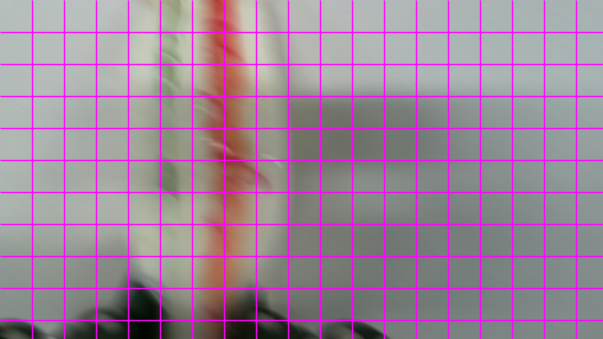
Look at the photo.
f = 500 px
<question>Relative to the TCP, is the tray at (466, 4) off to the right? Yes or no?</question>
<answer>yes</answer>
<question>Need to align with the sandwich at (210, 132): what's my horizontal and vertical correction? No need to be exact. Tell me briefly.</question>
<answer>Just 0 centimeters right and 5 centimeters up.</answer>
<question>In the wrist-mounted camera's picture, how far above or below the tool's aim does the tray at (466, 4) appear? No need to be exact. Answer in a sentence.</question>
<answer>Offset is 9 centimeters up.</answer>
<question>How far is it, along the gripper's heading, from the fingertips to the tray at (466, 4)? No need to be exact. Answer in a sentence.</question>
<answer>I'd say 5 centimeters.</answer>
